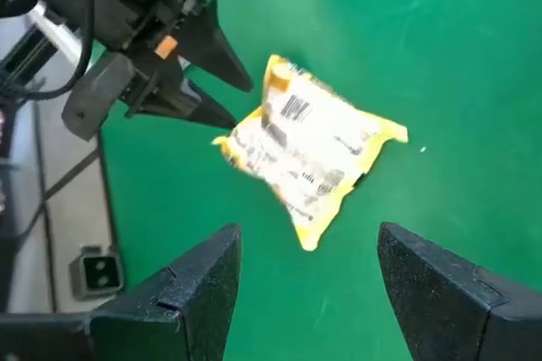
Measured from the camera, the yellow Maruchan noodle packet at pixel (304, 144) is 286 mm away.
